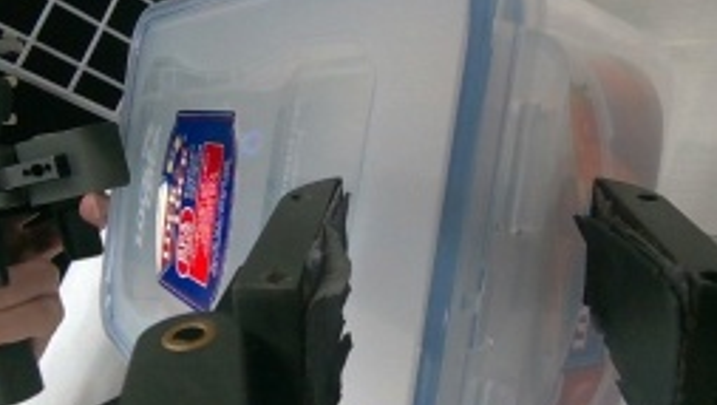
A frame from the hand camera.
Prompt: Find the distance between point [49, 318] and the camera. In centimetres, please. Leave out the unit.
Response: 28.2

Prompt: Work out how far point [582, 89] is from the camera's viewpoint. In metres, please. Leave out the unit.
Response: 0.106

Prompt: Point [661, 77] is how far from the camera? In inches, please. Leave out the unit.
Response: 5.9

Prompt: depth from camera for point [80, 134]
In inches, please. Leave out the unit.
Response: 8.7

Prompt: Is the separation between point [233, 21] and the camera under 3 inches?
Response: no

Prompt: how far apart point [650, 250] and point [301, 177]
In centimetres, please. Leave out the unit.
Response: 9.6

